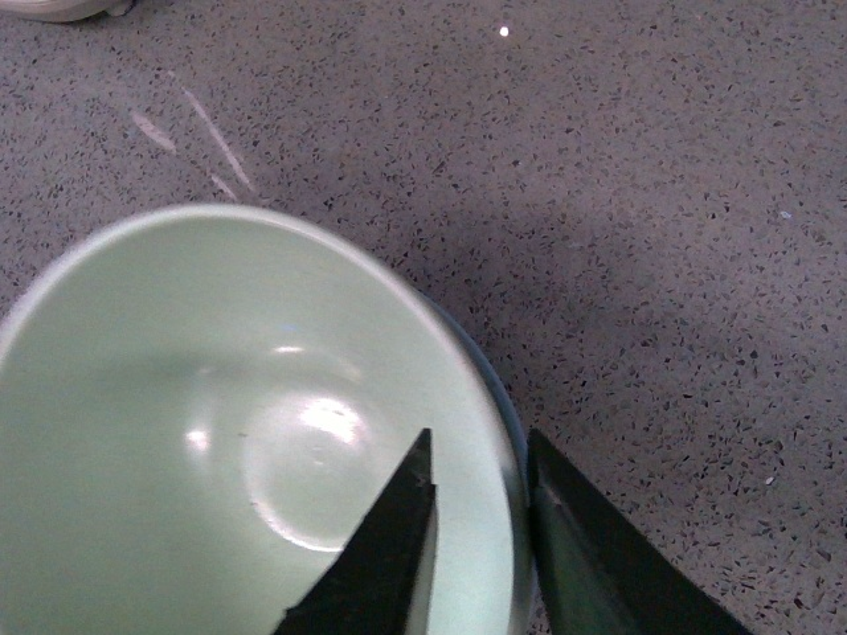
What is the current distance between the fingertips and the green bowl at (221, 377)?
Options: 4.6 centimeters | 16.3 centimeters | 8.7 centimeters
-> 8.7 centimeters
